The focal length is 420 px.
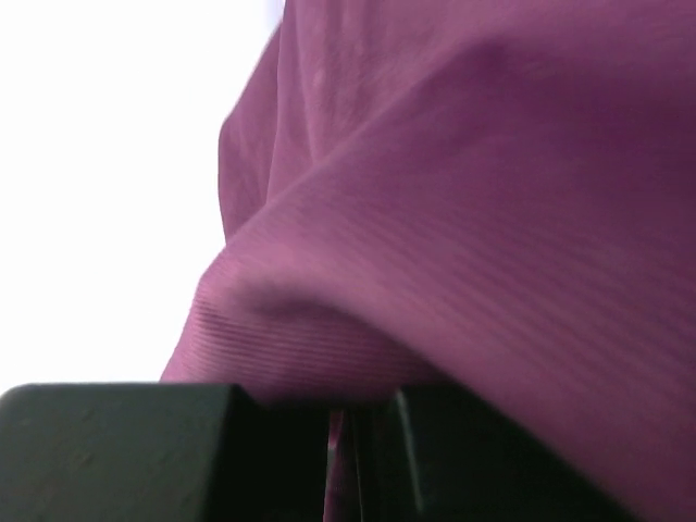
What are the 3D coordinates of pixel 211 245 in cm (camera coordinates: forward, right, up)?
(60.7, -19.0, 2.0)

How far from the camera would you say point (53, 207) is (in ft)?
1.76

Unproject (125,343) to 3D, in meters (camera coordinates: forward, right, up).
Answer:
(0.608, -0.317, -0.122)

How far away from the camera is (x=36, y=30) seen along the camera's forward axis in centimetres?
47.4

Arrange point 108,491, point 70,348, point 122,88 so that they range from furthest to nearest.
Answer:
point 70,348 → point 122,88 → point 108,491

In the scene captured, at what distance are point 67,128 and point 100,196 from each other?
0.09 metres

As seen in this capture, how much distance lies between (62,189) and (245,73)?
0.28 metres

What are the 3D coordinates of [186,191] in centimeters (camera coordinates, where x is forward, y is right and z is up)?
(57.5, -21.5, 9.2)

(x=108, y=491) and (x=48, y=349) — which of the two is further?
(x=48, y=349)

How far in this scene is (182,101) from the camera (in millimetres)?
538

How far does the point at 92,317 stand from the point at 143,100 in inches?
11.92

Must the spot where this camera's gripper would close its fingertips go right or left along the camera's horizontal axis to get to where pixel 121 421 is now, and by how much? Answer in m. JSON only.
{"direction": "left", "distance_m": 0.017}

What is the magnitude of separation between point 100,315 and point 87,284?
0.05 m

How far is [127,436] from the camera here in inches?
1.27

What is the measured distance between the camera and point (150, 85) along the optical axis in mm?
522

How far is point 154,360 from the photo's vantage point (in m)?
0.63

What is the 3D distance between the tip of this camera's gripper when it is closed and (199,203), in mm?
489

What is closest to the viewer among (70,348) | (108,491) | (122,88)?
(108,491)

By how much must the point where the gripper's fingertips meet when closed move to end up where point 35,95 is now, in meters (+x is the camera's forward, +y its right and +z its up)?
(0.344, -0.364, 0.215)

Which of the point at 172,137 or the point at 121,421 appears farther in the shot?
the point at 172,137

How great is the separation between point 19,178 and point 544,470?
65.0 centimetres

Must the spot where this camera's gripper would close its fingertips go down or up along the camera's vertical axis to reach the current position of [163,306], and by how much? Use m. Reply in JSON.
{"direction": "down", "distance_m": 0.049}

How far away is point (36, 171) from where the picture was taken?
0.52m

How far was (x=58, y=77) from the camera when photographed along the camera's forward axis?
1.619 ft

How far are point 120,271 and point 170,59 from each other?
0.29 m

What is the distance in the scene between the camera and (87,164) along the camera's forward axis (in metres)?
0.53
